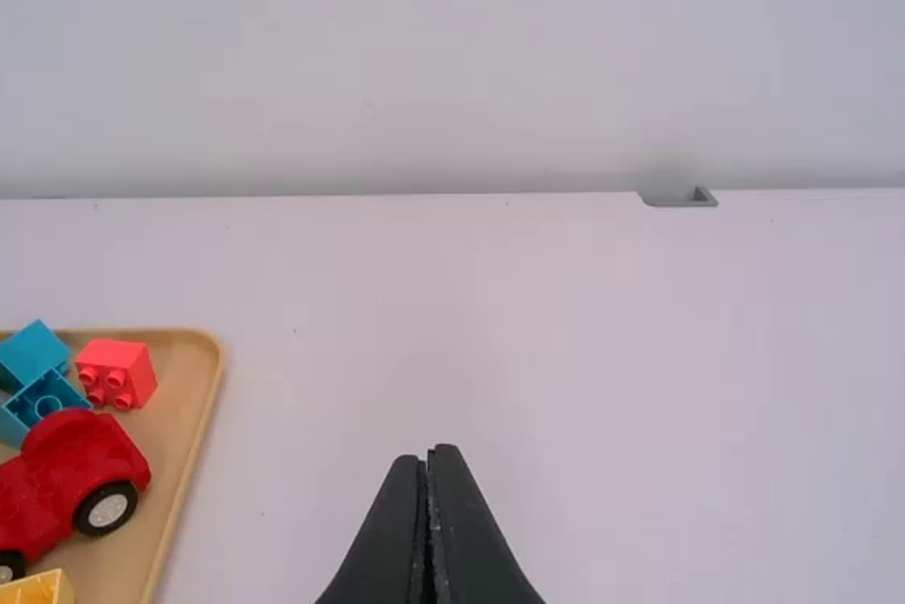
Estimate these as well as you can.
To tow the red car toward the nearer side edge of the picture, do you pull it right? no
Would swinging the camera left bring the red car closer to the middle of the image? yes
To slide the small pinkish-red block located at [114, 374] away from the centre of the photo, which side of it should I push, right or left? right
